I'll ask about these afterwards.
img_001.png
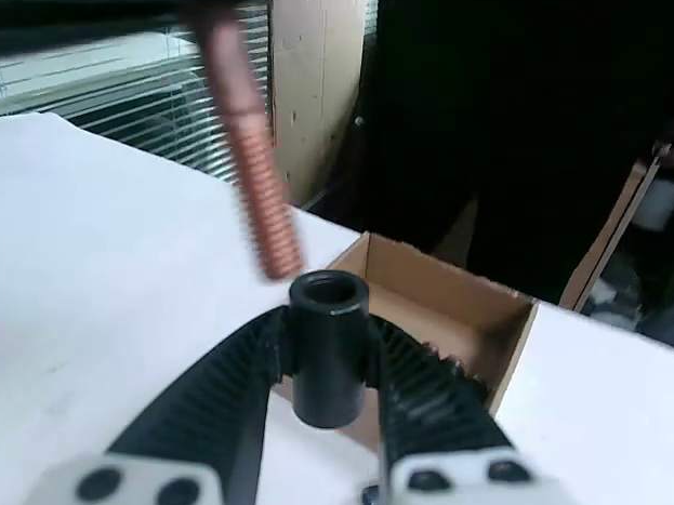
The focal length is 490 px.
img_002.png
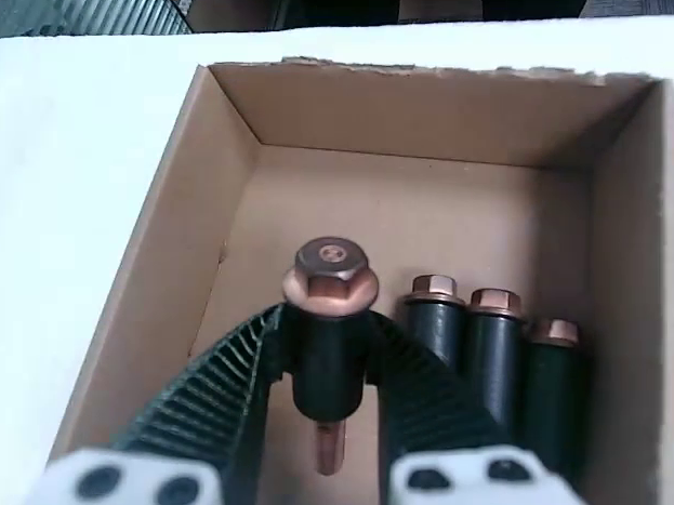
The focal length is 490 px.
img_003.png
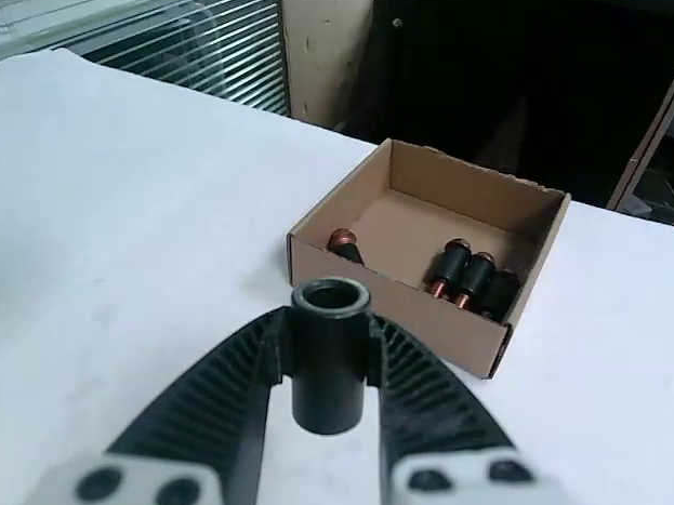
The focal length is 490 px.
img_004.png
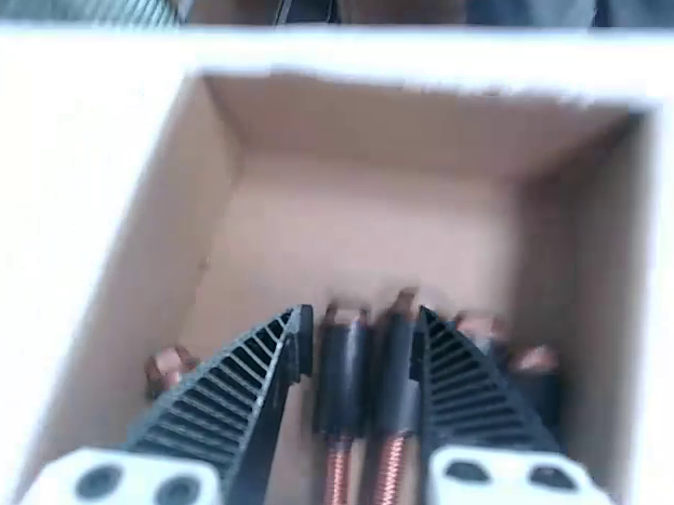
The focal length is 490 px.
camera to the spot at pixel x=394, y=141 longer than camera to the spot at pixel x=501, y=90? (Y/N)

Y

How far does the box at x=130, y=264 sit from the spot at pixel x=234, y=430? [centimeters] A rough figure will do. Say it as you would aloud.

nine centimetres

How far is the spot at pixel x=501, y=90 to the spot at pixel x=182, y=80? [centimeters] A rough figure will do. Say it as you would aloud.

eleven centimetres

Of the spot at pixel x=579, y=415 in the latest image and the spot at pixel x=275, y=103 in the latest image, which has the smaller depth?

the spot at pixel x=579, y=415 in the latest image

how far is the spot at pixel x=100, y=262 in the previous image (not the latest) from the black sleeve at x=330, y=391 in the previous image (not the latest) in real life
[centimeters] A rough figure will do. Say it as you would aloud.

thirty centimetres

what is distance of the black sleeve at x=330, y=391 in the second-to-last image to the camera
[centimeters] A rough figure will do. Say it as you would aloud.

thirteen centimetres

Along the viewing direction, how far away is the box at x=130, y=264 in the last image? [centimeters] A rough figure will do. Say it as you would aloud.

sixteen centimetres

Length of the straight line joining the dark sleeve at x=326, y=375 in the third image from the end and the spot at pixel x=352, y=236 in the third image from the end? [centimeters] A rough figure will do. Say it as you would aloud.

nine centimetres

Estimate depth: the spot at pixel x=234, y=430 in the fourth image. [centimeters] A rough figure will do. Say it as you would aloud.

nine centimetres

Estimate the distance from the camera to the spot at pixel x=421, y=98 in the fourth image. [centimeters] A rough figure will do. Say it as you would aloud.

sixteen centimetres

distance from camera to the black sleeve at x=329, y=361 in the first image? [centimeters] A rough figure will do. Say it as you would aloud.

thirteen centimetres

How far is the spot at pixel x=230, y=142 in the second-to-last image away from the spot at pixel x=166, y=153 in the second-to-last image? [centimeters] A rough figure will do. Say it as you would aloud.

six centimetres

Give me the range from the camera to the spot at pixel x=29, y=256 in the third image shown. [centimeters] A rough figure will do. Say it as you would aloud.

thirty-seven centimetres

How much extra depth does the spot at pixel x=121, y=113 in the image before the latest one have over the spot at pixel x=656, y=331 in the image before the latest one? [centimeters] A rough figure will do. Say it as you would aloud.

twenty centimetres

